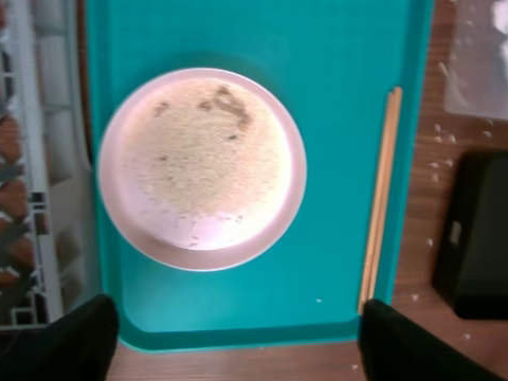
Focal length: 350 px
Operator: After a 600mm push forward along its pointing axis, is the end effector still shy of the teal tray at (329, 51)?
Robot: No
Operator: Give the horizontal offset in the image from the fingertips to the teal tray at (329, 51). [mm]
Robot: Right: 84mm
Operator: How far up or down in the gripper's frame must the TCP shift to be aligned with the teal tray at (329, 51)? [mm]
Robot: Up: 49mm
